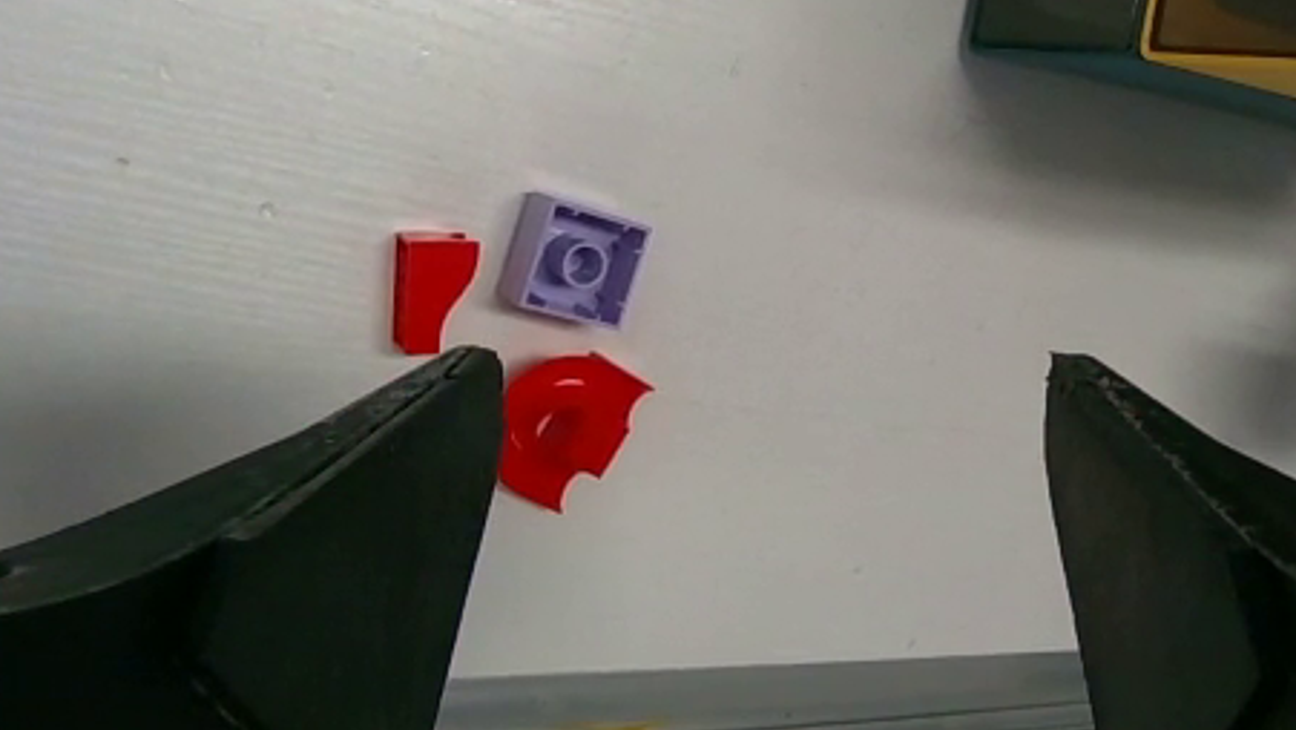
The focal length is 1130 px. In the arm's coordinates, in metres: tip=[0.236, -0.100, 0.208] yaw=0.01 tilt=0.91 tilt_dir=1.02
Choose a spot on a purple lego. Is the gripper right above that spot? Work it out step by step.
Purple lego: pixel (576, 260)
Spot straight below the gripper: (387, 220)
Offset right in the picture ~ 0.049 m
Offset up in the picture ~ -0.013 m
Picture right, in the arm's axes = (cos(yaw), sin(yaw)) = (cos(0.01), sin(0.01)) = (1.000, 0.010)
Picture up, in the arm's axes = (-sin(yaw), cos(yaw)) = (-0.010, 1.000)
Move = offset right * picture right + offset up * picture up = 0.049 * (1.000, 0.010) + (-0.013) * (-0.010, 1.000) = (0.049, -0.013) m
Goal = tip + move = (0.236, -0.100) + (0.049, -0.013) = (0.285, -0.113) m
Length of the move = sqrt(0.049**2 + (-0.013)**2) = 0.051 m
Lined up (within 0.02 m)? 0.051 >= 0.02, so no
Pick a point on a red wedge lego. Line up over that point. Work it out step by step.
Red wedge lego: pixel (432, 285)
Spot straight below the gripper: (387, 220)
Offset right in the picture ~ 0.007 m
Offset up in the picture ~ -0.016 m
Picture right, in the arm's axes = (cos(yaw), sin(yaw)) = (cos(0.01), sin(0.01)) = (1.000, 0.010)
Picture up, in the arm's axes = (-sin(yaw), cos(yaw)) = (-0.010, 1.000)
Move = offset right * picture right + offset up * picture up = 0.007 * (1.000, 0.010) + (-0.016) * (-0.010, 1.000) = (0.007, -0.016) m
Goal = tip + move = (0.236, -0.100) + (0.007, -0.016) = (0.243, -0.116) m
Length of the move = sqrt(0.007**2 + (-0.016)**2) = 0.017 m
Already lined up (within 0.02 m)? 0.017 < 0.02, so yes
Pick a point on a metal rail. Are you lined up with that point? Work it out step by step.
Metal rail: pixel (745, 714)
Spot straight below the gripper: (387, 220)
Offset right in the picture ~ 0.116 m
Offset up in the picture ~ -0.188 m
Picture right, in the arm's axes = (cos(yaw), sin(yaw)) = (cos(0.01), sin(0.01)) = (1.000, 0.010)
Picture up, in the arm's axes = (-sin(yaw), cos(yaw)) = (-0.010, 1.000)
Move = offset right * picture right + offset up * picture up = 0.116 * (1.000, 0.010) + (-0.188) * (-0.010, 1.000) = (0.118, -0.187) m
Goal = tip + move = (0.236, -0.100) + (0.118, -0.187) = (0.354, -0.287) m
Length of the move = sqrt(0.118**2 + (-0.187)**2) = 0.221 m
Lined up (within 0.02 m)? 0.221 >= 0.02, so no
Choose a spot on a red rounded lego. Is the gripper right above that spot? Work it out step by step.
Red rounded lego: pixel (570, 426)
Spot straight below the gripper: (387, 220)
Offset right in the picture ~ 0.046 m
Offset up in the picture ~ -0.063 m
Picture right, in the arm's axes = (cos(yaw), sin(yaw)) = (cos(0.01), sin(0.01)) = (1.000, 0.010)
Picture up, in the arm's axes = (-sin(yaw), cos(yaw)) = (-0.010, 1.000)
Move = offset right * picture right + offset up * picture up = 0.046 * (1.000, 0.010) + (-0.063) * (-0.010, 1.000) = (0.047, -0.063) m
Goal = tip + move = (0.236, -0.100) + (0.047, -0.063) = (0.283, -0.163) m
Length of the move = sqrt(0.047**2 + (-0.063)**2) = 0.079 m
Lined up (within 0.02 m)? 0.079 >= 0.02, so no
